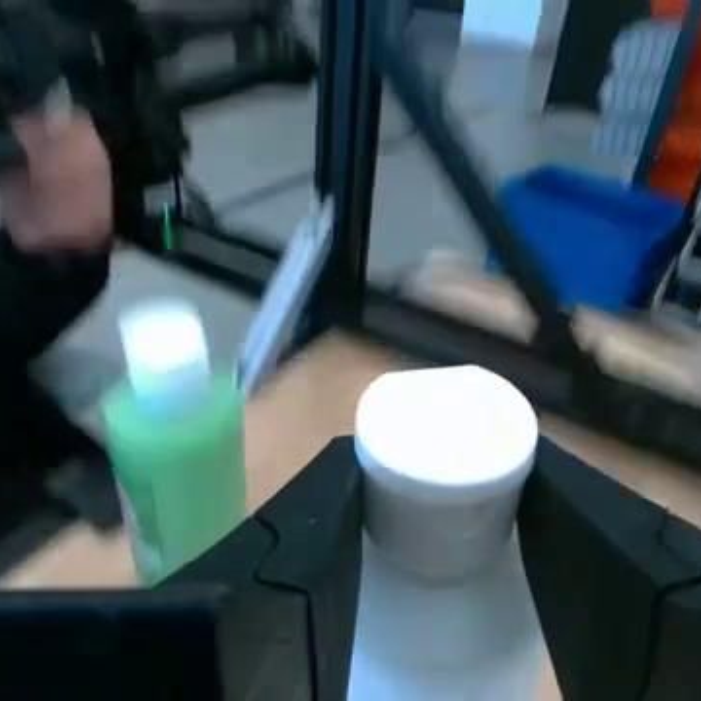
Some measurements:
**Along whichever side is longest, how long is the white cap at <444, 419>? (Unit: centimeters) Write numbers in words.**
Three centimetres.

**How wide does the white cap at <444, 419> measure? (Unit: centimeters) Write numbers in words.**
Two centimetres.

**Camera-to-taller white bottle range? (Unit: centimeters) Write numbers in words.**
Ten centimetres.

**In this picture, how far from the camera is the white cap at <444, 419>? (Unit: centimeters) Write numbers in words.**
Nine centimetres.

